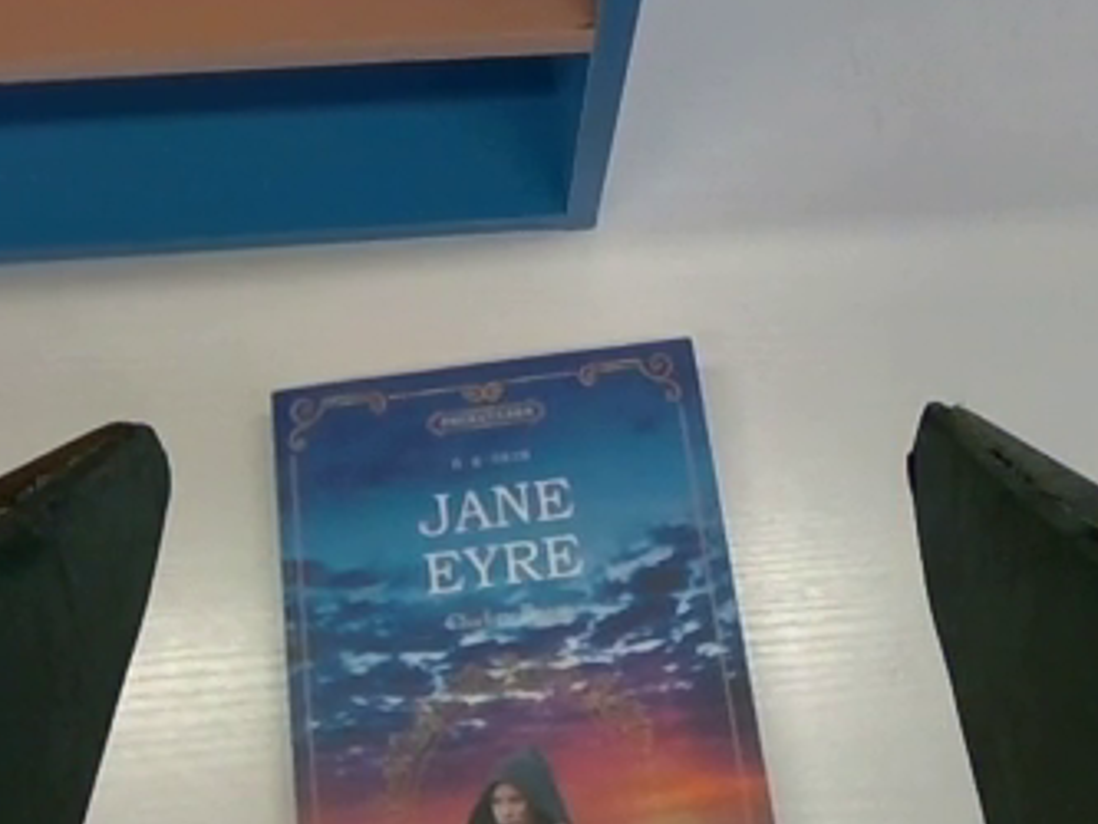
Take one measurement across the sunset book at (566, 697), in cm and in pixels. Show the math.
Real span ≈ 14.3 cm
Edge pixels: (290, 734), (748, 674)
Span in the image = √((748 − 290)² + (734 − 674)²) = 462 px
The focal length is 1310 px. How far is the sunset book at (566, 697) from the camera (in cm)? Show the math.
Depth = focal length × real span / span in the image = 1310 × 14.3 / 462 = 40.5 cm
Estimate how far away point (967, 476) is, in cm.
12.9
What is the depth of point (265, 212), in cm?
47.7
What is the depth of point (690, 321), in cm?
48.2
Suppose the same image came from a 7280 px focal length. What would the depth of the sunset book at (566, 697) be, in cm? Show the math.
Depth = focal length × real span / span in the image = 7280 × 14.3 / 462 = 225.3 cm
